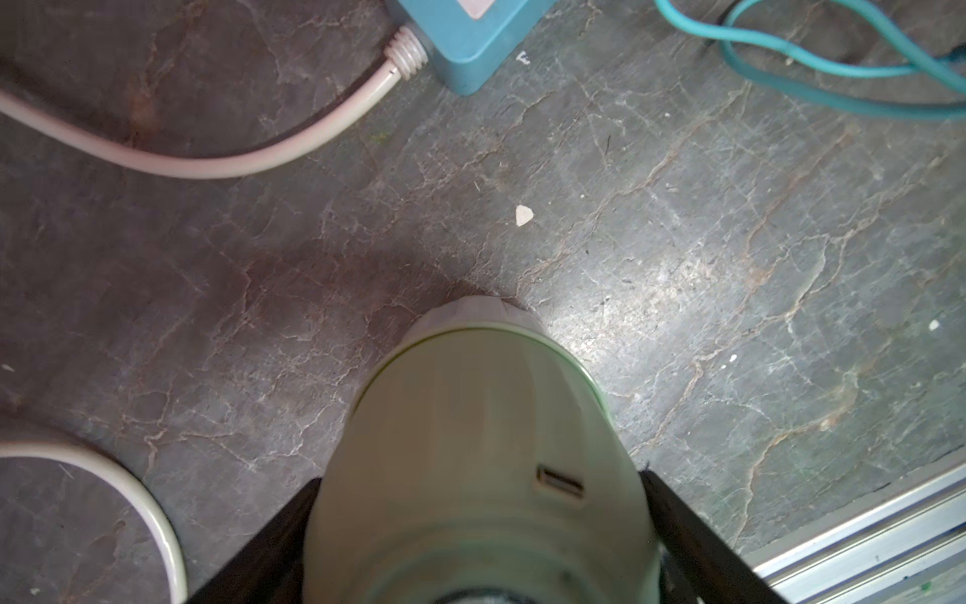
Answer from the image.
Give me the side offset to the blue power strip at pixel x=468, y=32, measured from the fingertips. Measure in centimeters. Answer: 0.4 centimetres left.
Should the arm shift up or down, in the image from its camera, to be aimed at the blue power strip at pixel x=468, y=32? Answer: Move the hand up.
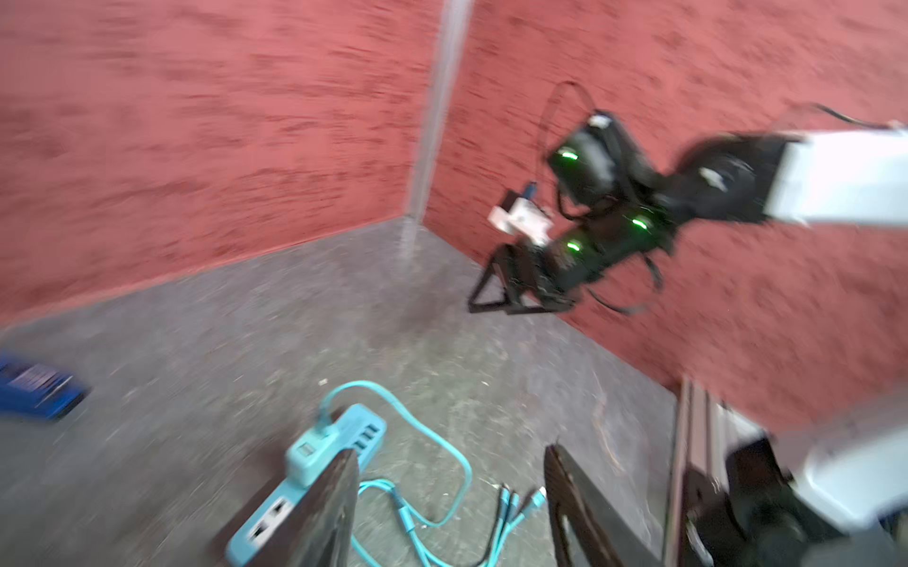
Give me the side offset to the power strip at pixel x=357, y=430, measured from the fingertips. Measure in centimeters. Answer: 10.2 centimetres left.
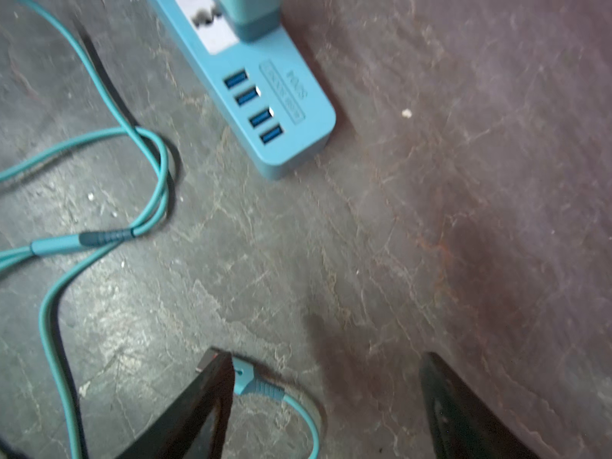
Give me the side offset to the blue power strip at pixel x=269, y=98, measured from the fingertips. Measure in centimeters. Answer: 3.2 centimetres left.
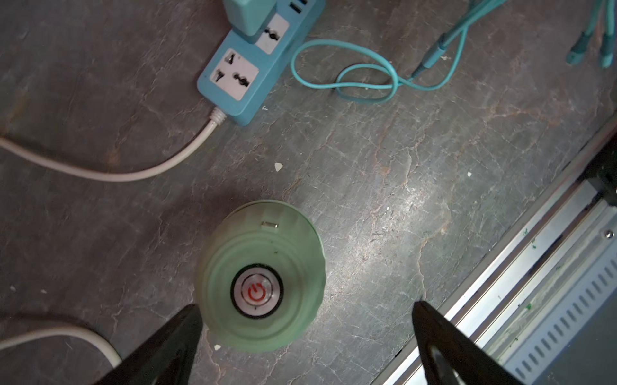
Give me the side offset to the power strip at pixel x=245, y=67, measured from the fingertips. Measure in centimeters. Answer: 5.6 centimetres left.
